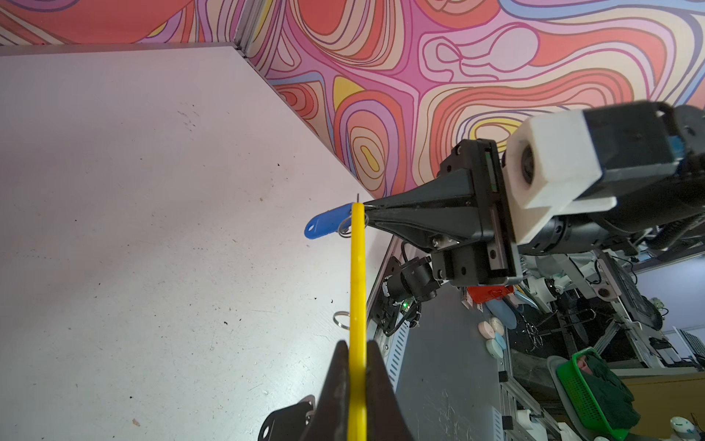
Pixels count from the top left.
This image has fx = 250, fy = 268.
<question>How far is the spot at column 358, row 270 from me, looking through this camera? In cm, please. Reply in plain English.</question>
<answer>The camera sees the spot at column 358, row 270 at a depth of 8.9 cm.</answer>
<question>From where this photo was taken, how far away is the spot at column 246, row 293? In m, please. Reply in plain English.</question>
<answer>The spot at column 246, row 293 is at a depth of 0.421 m.</answer>
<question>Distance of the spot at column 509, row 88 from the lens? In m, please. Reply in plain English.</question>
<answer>In camera coordinates, the spot at column 509, row 88 has a depth of 0.590 m.</answer>
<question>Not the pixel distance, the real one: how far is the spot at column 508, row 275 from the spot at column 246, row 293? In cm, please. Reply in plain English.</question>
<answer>As the crow flies, the spot at column 508, row 275 to the spot at column 246, row 293 is 39.3 cm.</answer>
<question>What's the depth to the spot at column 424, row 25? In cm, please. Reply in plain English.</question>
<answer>The z-distance from the camera to the spot at column 424, row 25 is 59.2 cm.</answer>
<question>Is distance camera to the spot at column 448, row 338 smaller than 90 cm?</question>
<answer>yes</answer>
